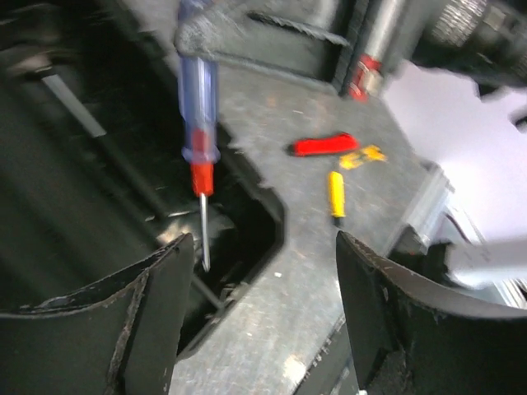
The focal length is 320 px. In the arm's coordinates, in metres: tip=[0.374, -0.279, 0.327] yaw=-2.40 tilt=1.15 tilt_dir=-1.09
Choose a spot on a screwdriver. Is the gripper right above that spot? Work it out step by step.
Screwdriver: pixel (198, 107)
Where the gripper would land: (141, 258)
Error right in the image ≈ -0.026 m, after correcting for the viewing angle (in raw pixels, the point is right of the landing spot)
Error up in the image ≈ 0.070 m
Image right, in the arm's axes = (cos(yaw), sin(yaw)) = (cos(-2.40), sin(-2.40)) = (-0.737, -0.675)
Image up, in the arm's axes = (-sin(yaw), cos(yaw)) = (0.675, -0.737)
Move = error right × image right + error up × image up = -0.026 × (-0.737, -0.675) + 0.070 × (0.675, -0.737) = (0.066, -0.034) m
Goal = tip + move = (0.374, -0.279) + (0.066, -0.034) = (0.440, -0.313) m
Length of the move = √(0.066² + (-0.034)²) = 0.074 m
Lined up (within 0.02 m)? 0.074 ≥ 0.02, so no
